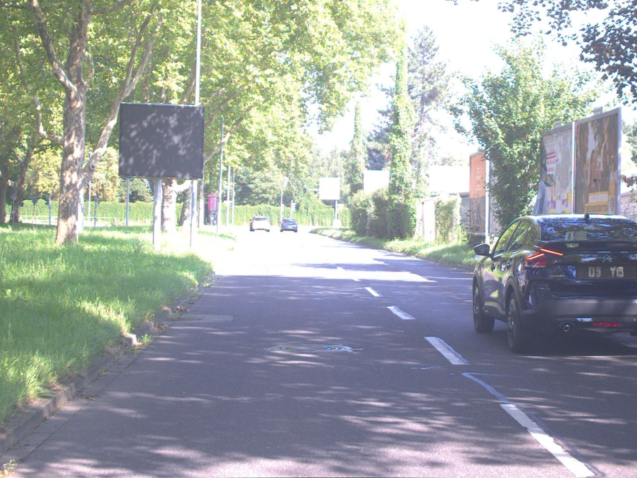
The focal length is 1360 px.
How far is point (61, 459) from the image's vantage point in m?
8.31

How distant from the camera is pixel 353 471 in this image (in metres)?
7.97

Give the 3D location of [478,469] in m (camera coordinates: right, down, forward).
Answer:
(0.95, 1.35, 8.04)

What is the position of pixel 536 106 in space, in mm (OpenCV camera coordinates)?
(5575, -3361, 34901)

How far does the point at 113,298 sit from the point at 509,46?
22927 mm

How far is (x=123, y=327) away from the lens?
14.7 meters

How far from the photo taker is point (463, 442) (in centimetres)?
902

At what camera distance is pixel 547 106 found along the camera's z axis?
112 feet

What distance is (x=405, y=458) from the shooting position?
8.51 metres

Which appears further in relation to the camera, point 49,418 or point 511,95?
point 511,95

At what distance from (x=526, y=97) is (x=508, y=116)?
1523mm

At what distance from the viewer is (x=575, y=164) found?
106ft

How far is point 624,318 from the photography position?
44.7 feet

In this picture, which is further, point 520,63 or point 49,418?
point 520,63

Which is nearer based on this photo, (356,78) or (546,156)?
(546,156)

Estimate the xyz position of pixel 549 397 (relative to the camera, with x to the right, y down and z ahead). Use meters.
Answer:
(1.89, 1.29, 11.15)

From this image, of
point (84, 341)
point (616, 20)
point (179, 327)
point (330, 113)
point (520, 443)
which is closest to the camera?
point (520, 443)

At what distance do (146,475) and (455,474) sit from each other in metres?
1.78

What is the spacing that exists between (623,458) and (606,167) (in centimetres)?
2124

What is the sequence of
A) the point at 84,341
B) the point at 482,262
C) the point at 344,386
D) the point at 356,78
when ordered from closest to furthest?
the point at 344,386 < the point at 84,341 < the point at 482,262 < the point at 356,78

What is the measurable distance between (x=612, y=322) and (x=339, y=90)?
45045mm

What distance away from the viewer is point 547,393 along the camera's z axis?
11.5m

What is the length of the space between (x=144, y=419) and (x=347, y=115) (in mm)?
49085
